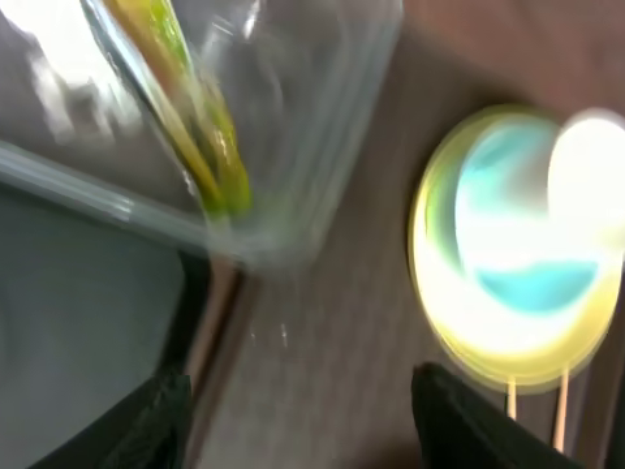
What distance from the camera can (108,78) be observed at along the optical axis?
0.199 m

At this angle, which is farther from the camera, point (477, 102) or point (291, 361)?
point (477, 102)

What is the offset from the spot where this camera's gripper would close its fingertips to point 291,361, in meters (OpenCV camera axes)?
(-0.009, 0.042, 0.157)

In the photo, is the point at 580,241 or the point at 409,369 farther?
the point at 409,369

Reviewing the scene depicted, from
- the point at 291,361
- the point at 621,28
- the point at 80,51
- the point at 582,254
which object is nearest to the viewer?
the point at 80,51

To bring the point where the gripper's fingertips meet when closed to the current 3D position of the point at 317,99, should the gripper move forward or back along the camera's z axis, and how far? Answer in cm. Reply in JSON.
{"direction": "forward", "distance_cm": 11.0}

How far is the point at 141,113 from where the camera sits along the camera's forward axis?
211 mm

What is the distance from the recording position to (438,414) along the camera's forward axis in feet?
0.246

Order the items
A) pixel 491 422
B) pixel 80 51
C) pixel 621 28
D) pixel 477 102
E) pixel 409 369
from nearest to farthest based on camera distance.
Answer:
1. pixel 491 422
2. pixel 80 51
3. pixel 409 369
4. pixel 477 102
5. pixel 621 28

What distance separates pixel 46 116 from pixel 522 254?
268 millimetres

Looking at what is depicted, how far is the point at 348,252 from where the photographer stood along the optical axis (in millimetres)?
271

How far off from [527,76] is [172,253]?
30.3 cm

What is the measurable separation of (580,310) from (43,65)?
0.387m

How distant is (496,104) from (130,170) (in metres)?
0.266

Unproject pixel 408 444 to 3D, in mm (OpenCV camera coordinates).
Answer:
(62, 137, 275)

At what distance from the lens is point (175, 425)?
0.090 metres

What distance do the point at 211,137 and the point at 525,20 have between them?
0.931 feet

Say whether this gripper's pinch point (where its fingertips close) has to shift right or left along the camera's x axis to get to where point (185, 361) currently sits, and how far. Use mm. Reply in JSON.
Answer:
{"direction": "left", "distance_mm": 66}

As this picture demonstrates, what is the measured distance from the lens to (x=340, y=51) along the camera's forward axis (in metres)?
0.202

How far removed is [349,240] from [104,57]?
0.168 m

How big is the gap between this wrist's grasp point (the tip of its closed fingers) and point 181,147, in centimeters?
14.6

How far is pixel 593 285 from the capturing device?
272mm

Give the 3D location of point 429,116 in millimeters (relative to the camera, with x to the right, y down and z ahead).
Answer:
(82, -83, 302)

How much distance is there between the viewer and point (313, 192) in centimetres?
16.3

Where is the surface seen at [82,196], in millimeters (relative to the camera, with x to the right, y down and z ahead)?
(-121, -20, 217)

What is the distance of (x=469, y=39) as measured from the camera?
32.1 centimetres

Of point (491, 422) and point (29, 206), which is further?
point (29, 206)
